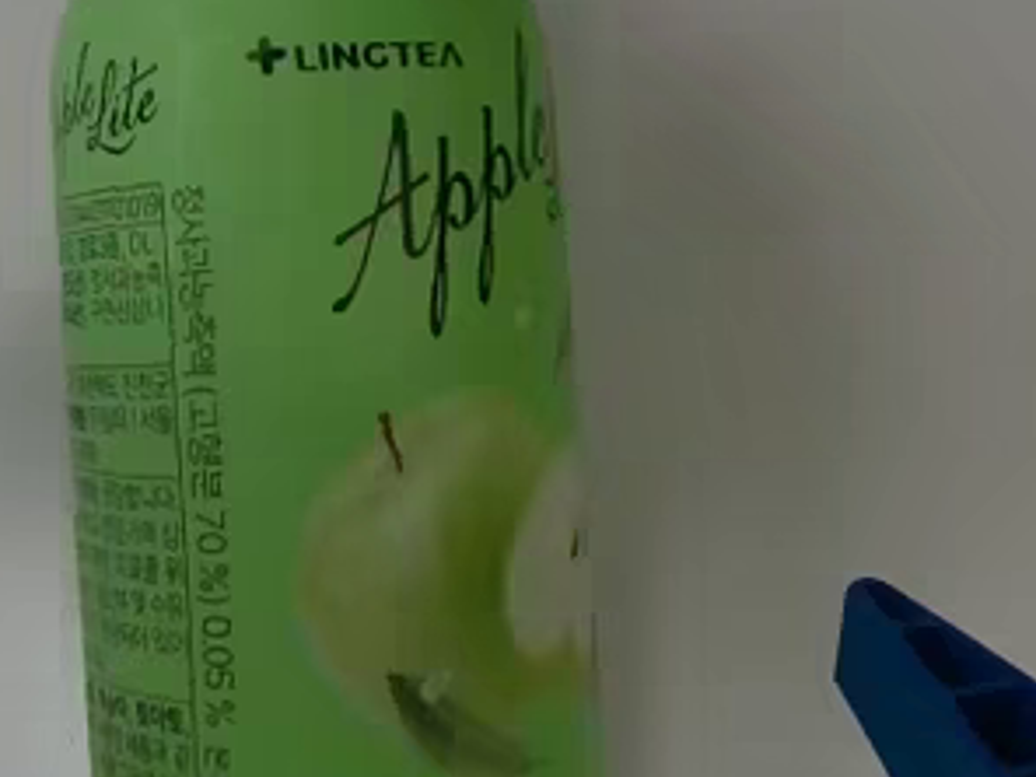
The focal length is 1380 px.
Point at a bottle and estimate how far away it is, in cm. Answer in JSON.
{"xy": [337, 572], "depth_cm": 14.4}
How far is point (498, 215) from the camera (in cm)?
15.2
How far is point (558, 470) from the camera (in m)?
0.16
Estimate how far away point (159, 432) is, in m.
0.15
